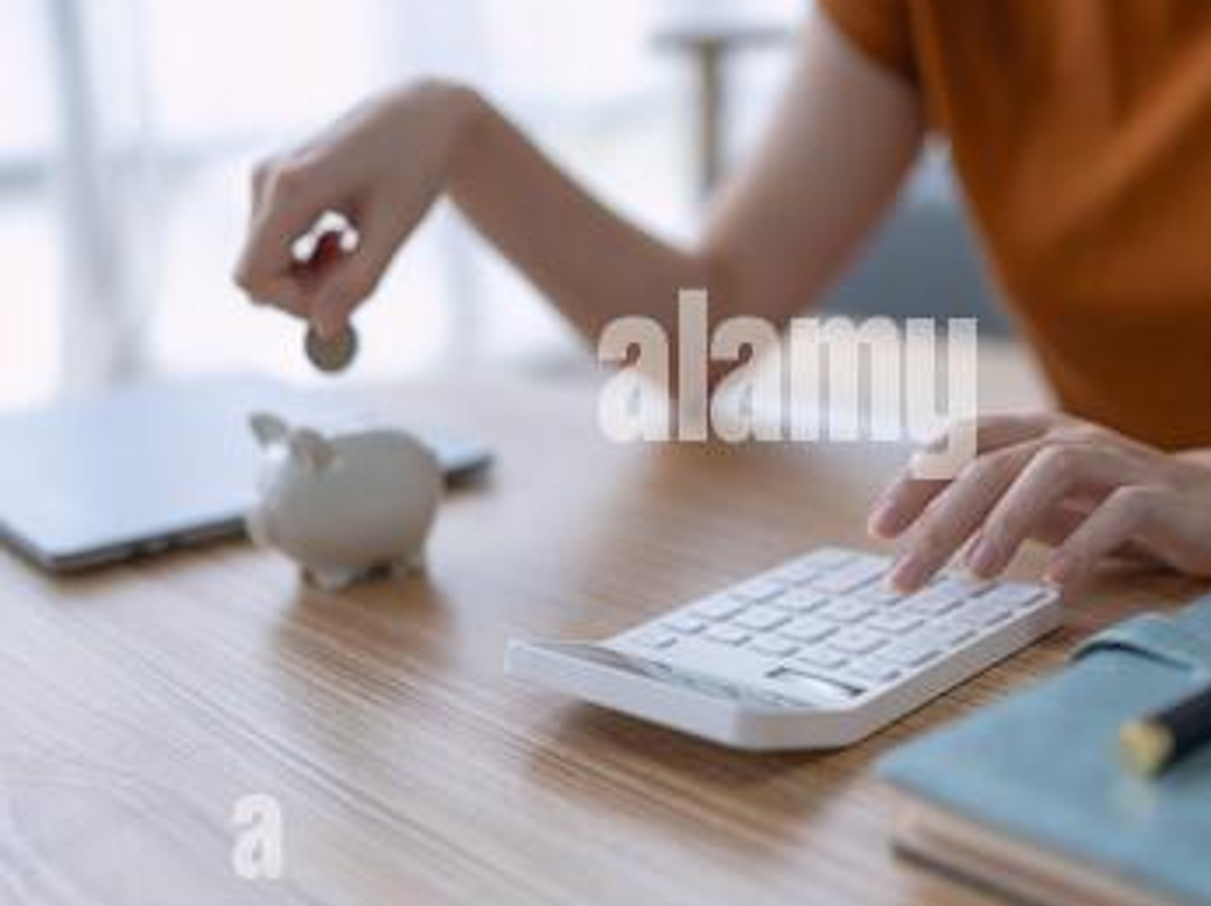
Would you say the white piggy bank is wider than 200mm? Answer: no
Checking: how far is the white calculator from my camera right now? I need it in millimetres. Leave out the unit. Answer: 924
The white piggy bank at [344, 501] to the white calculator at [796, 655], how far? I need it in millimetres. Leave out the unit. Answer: 213
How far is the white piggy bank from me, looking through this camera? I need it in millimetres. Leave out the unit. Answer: 1035
